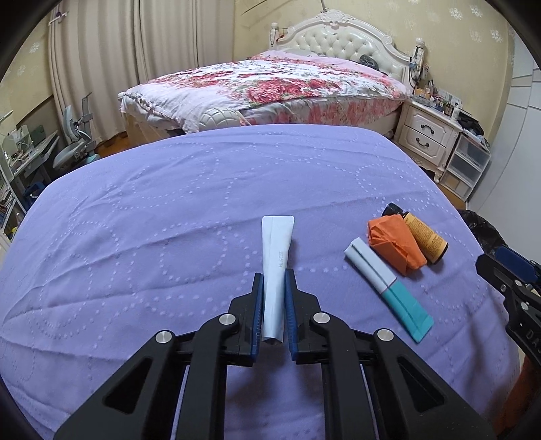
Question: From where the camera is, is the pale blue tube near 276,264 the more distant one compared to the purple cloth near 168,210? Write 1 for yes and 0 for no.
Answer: 0

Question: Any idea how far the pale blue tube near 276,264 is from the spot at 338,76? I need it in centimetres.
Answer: 127.2 centimetres.

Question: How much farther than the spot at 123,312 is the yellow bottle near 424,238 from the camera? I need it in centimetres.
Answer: 2.8 centimetres.

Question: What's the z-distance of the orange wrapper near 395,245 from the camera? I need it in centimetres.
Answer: 14.1 centimetres.

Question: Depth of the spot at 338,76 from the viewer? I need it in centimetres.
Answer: 93.4 centimetres.

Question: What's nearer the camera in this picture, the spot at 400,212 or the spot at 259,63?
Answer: The spot at 400,212.

